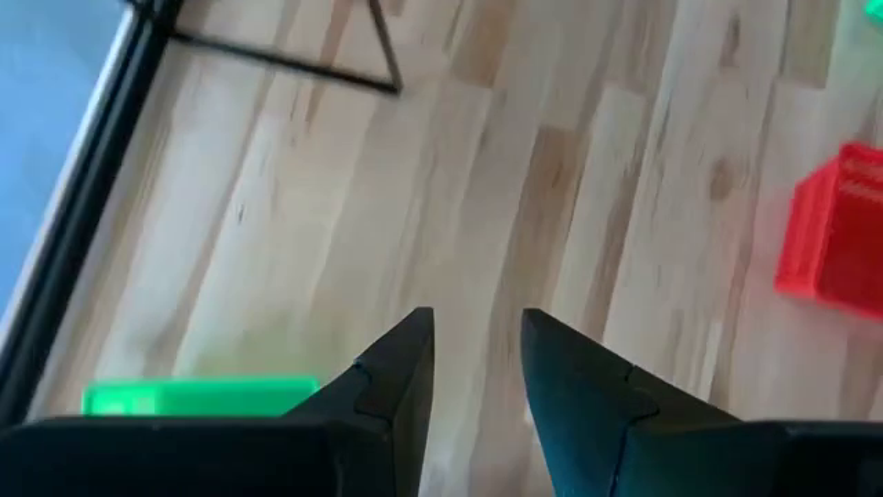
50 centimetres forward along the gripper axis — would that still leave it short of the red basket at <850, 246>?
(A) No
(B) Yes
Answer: (A) No
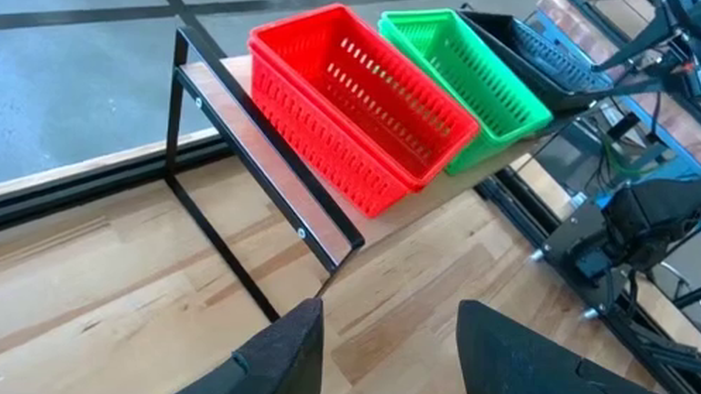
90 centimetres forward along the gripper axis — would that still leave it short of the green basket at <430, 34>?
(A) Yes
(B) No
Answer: (B) No
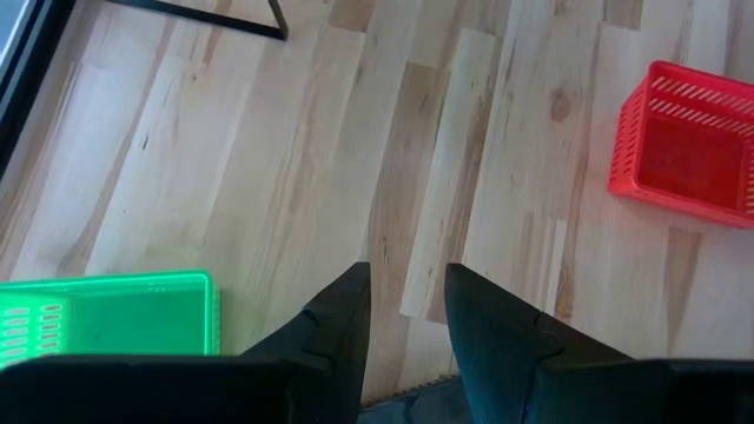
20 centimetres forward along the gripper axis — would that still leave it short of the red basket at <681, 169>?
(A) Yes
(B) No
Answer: (A) Yes
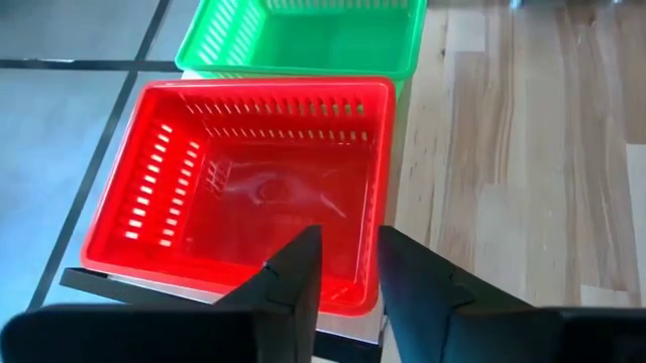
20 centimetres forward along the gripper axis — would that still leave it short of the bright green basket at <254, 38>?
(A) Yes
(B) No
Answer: (A) Yes
